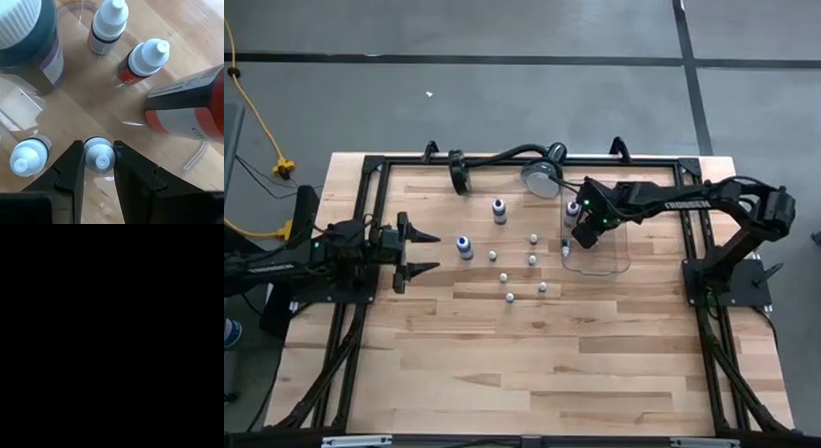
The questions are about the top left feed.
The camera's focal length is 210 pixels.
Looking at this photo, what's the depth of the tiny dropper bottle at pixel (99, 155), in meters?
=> About 0.097 m.
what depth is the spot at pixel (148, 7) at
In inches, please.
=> About 6.2 in.
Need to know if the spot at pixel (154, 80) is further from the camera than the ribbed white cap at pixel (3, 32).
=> Yes.
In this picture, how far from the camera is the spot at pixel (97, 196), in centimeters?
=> About 14.7 cm.
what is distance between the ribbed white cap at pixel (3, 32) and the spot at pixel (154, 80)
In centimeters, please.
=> About 12.2 cm.
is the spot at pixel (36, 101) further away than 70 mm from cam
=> Yes.
